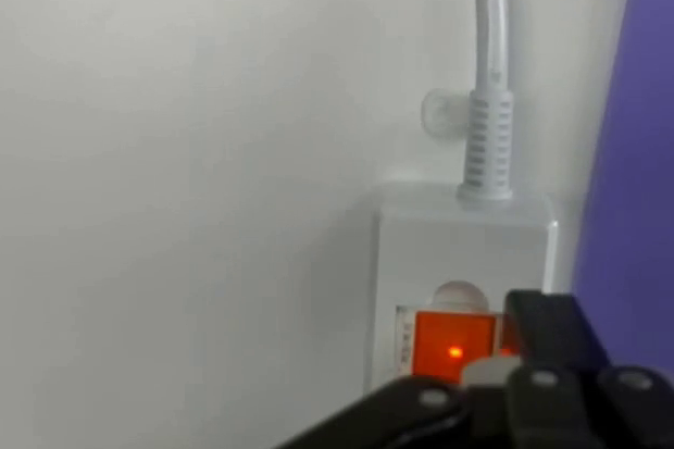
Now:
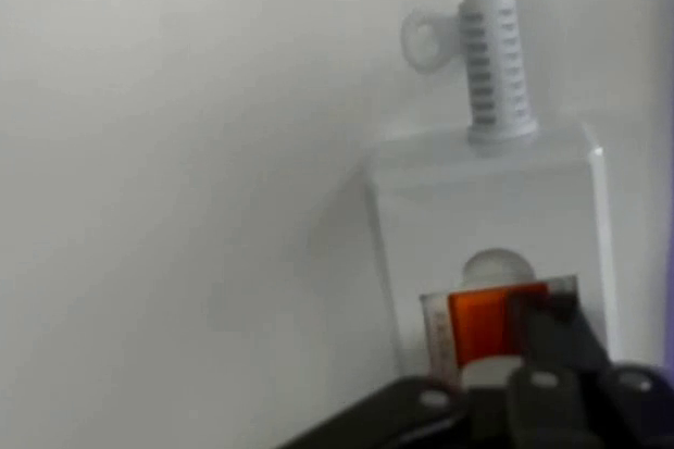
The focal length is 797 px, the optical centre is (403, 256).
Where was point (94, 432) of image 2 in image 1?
[81, 380]
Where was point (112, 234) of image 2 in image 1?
[141, 214]
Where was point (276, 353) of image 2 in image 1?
[255, 341]
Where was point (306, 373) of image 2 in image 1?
[276, 363]
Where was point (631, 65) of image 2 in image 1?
[588, 164]
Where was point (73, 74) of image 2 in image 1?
[142, 78]
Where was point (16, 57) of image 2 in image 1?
[99, 55]
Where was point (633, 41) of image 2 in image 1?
[593, 146]
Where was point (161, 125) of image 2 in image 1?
[205, 134]
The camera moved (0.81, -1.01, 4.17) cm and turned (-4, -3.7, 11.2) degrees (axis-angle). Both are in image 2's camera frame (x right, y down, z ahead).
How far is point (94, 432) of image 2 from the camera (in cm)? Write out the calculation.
Same point in image 1: (81, 380)
Lens distortion: small
With the camera's turn undone = (81, 380) rotated by (4, 3.7, -11.2) degrees = (166, 375)
Disparity in x = 166 − 94 = 72 px
Pixels from centre = 166 − 403 = -237 px
Depth = (focal length × move right − pixels from centre × move ahead) / disparity = (797 × 0.81 − (-237) × 4.17) / 72 = (645.57 − (-988.29)) / 72 = 1633.86 / 72 = 22.7 cm
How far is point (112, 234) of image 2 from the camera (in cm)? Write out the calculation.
Same point in image 1: (141, 214)
Lens distortion: small
With the camera's turn undone = (141, 214) rotated by (4, 3.7, -11.2) degrees = (187, 206)
Disparity in x = 187 − 112 = 75 px
Pixels from centre = 187 − 403 = -216 px
Depth = (focal length × move right − pixels from centre × move ahead) / disparity = (797 × 0.81 − (-216) × 4.17) / 75 = (645.57 − (-900.72)) / 75 = 1546.29 / 75 = 20.6 cm
